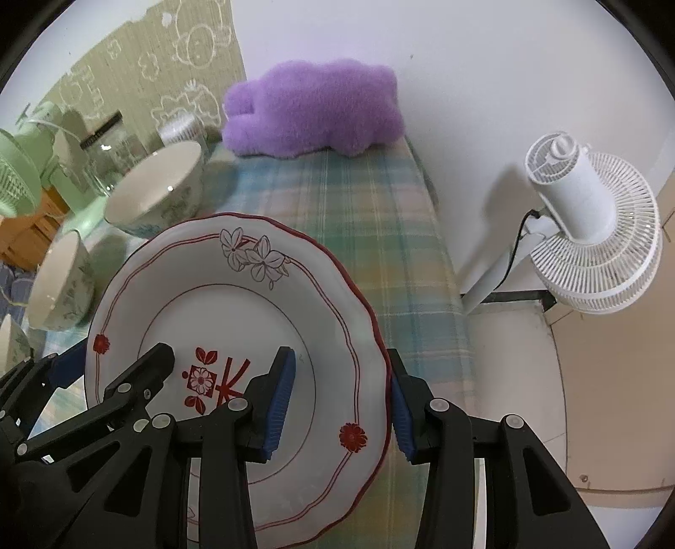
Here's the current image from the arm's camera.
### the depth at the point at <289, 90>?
22.4 centimeters

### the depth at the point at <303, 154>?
29.2 centimeters

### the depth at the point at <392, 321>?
18.6 centimeters

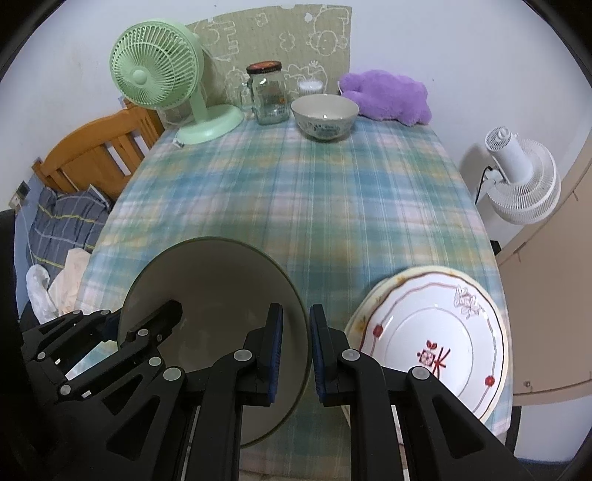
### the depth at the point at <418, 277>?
20.2 centimeters

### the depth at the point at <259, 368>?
7.1 centimeters

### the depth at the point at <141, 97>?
28.8 centimeters

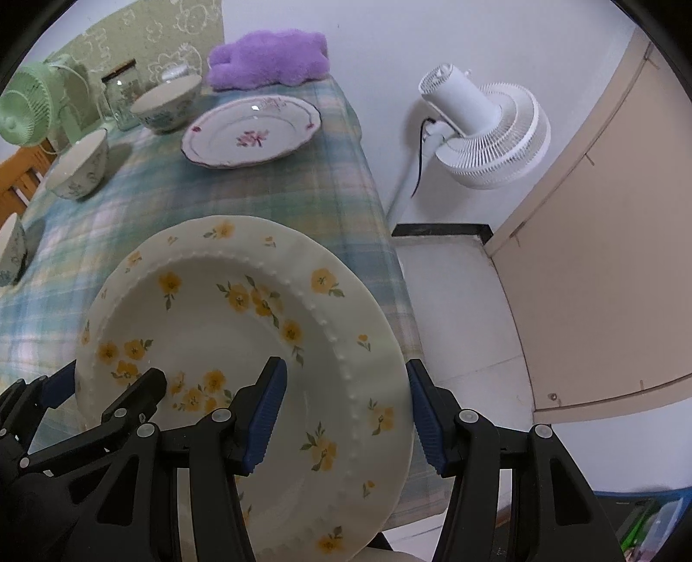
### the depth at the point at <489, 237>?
113.9 centimeters

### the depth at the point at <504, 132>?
36.0 centimeters

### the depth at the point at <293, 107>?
29.3 centimeters

